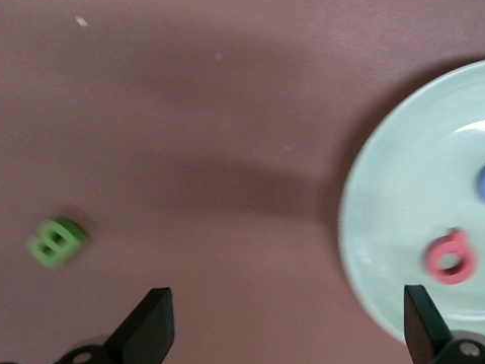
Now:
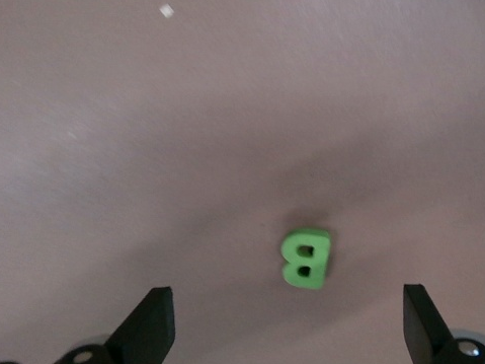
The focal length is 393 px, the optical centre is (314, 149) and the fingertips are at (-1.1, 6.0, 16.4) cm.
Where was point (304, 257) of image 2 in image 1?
[53, 241]
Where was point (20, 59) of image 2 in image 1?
out of view
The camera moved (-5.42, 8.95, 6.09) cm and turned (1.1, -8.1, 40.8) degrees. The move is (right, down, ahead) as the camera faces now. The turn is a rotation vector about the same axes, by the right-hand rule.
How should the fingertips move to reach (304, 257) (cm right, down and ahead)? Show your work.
Match in image 1: (53, 241)
Lens distortion: small
Corrected for the turn = (53, 241) rotated by (-1.1, 8.1, -40.8) degrees = (236, 365)
Disparity in y = 365 - 257 = 108 px
Pixels from centre = 365 - 149 = 216 px
Depth = (focal length · move down - pixels from centre · move ahead) / disparity = (393 · 8.95 - 216 · 6.09) / 108 = (3517.35 - 1315.44) / 108 = 2201.91 / 108 = 20.4 cm
Right of the camera = (x - centre x) · depth / focal length = (304 - 314) · 20.4 / 393 = -0.5 cm
Down from the camera = (y - centre y) · depth / focal length = (257 - 149) · 20.4 / 393 = 5.6 cm
From the fingertips = (right, down, depth) - fingertips = (-0.5, 5.6, 20.4) - (-1.1, 6.0, 16.4) = (0.6, -0.4, 4.0) cm
Between the fingers? no
